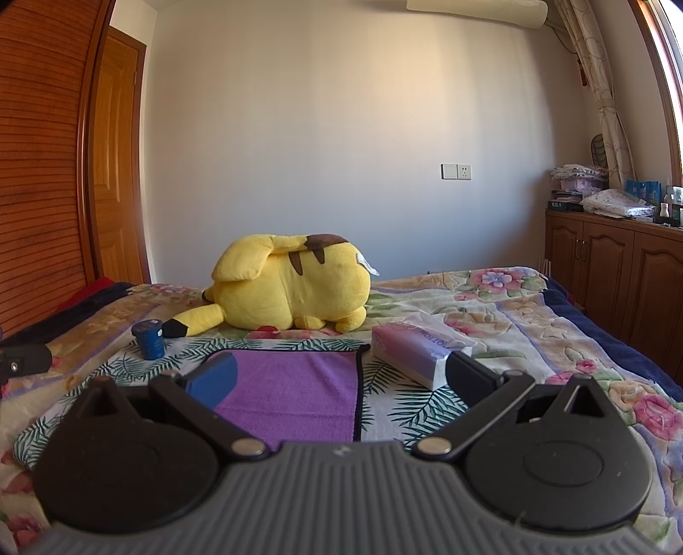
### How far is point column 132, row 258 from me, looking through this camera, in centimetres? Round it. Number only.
155

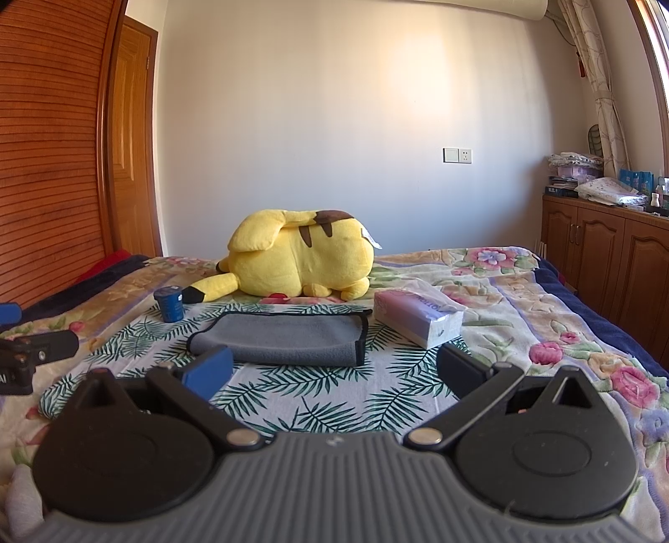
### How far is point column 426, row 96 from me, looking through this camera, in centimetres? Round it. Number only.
142

